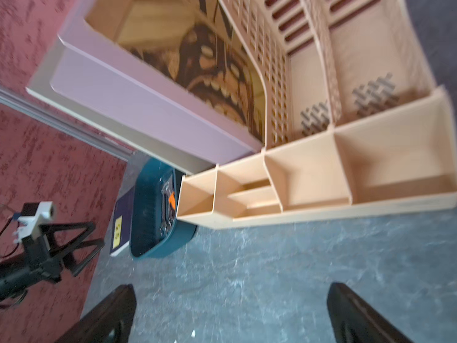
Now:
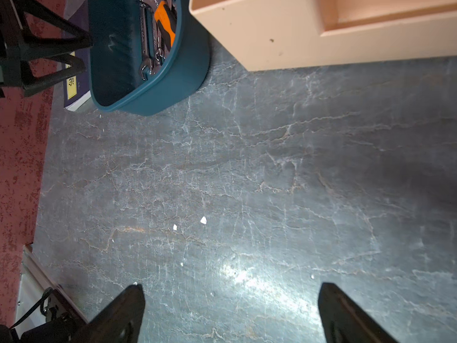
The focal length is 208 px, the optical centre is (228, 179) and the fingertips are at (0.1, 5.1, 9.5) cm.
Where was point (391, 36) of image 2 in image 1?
[263, 219]
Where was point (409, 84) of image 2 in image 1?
[282, 235]
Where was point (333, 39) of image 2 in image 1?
[239, 221]
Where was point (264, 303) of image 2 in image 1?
out of view
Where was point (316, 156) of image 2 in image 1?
[250, 278]
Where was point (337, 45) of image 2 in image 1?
[243, 222]
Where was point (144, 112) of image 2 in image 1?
[160, 256]
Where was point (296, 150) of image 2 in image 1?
[241, 275]
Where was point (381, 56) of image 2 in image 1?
[268, 223]
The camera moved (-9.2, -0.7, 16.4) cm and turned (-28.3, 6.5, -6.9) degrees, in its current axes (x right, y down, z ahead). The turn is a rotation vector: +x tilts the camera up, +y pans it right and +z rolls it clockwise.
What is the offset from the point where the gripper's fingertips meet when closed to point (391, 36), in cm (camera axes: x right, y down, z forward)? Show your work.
Same point in image 1: (263, 219)
Lens distortion: small
Corrected for the turn = (263, 219) rotated by (28.3, -6.5, 6.9) degrees = (240, 117)
Parallax in x = 240 - 391 = -151 px
Pixels from centre = 240 - 228 = 12 px
Depth = (focal length × move right - pixels from centre × move ahead) / parallax = (208 × (-9.2) - 12 × 16.4) / (-151) = (-1913.6 - 196.8) / (-151) = -2110.4 / (-151) = 14.0 cm
Right of the camera ≈ 11.0 cm
Down from the camera ≈ -9.0 cm
Offset = (right, down, depth) - fingertips = (11.0, -9.0, 14.0) - (0.1, 5.1, 9.5) = (10.9, -14.1, 4.5) cm
Is that point where the fingertips would close? no
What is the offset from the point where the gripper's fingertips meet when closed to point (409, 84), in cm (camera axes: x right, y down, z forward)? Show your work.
Same point in image 1: (282, 235)
Lens distortion: small
Corrected for the turn = (282, 235) rotated by (28.3, -6.5, 6.9) degrees = (256, 135)
Parallax in x = 256 - 409 = -153 px
Pixels from centre = 256 - 228 = 28 px
Depth = (focal length × move right - pixels from centre × move ahead) / parallax = (208 × (-9.2) - 28 × 16.4) / (-153) = (-1913.6 - 459.2) / (-153) = -2372.8 / (-153) = 15.5 cm
Right of the camera ≈ 13.6 cm
Down from the camera ≈ -6.6 cm
Offset = (right, down, depth) - fingertips = (13.6, -6.6, 15.5) - (0.1, 5.1, 9.5) = (13.5, -11.7, 6.0) cm
Is that point where the fingertips would close? no
